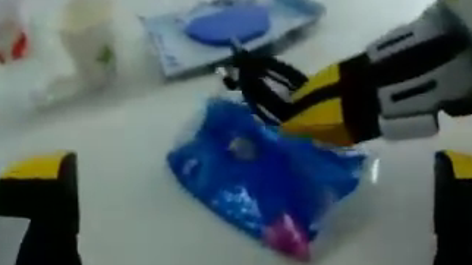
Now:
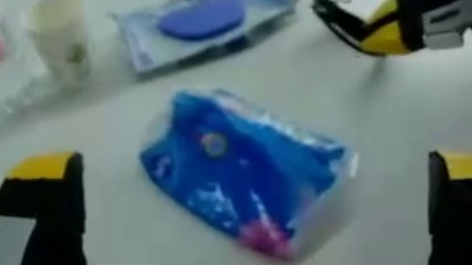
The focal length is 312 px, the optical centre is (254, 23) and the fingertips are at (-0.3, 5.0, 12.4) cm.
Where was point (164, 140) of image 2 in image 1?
[192, 143]
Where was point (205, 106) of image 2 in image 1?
[236, 111]
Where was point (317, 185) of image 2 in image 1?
[339, 189]
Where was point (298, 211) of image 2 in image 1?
[320, 214]
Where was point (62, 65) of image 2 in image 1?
[90, 64]
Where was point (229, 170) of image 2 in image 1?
[255, 173]
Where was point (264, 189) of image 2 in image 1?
[289, 192]
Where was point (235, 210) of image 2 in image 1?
[260, 211]
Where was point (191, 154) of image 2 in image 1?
[219, 157]
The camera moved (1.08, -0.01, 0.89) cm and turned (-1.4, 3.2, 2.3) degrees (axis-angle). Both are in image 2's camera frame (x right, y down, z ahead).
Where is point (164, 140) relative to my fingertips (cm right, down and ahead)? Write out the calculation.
Match in image 1: (192, 143)
Lens distortion: too large to triangulate
Depth by eye ≈ 21.3 cm
Right of the camera ≈ -6.7 cm
Down from the camera ≈ 8.7 cm
From the fingertips = (right, down, depth) - fingertips = (-6.7, 8.7, 21.3) - (-0.3, 5.0, 12.4) = (-6.4, 3.7, 8.9) cm
Between the fingers? no
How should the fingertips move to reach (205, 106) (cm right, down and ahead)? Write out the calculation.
Match in image 1: (236, 111)
Lens distortion: small
Without the rotation = (236, 111) rotated by (1.4, -3.2, -2.3) degrees = (222, 104)
Parallax in x = 222 - 205 = 17 px
Pixels from centre = 222 - 254 = -32 px
Depth = (focal length × move right - pixels from centre × move ahead) / parallax = (312 × 1.08 - (-32) × 0.89) / 17 = (336.96 - (-28.48)) / 17 = 365.44 / 17 = 21.5 cm
Right of the camera ≈ -3.4 cm
Down from the camera ≈ 5.9 cm
From the fingertips = (right, down, depth) - fingertips = (-3.4, 5.9, 21.5) - (-0.3, 5.0, 12.4) = (-3.1, 0.9, 9.1) cm
Between the fingers? no
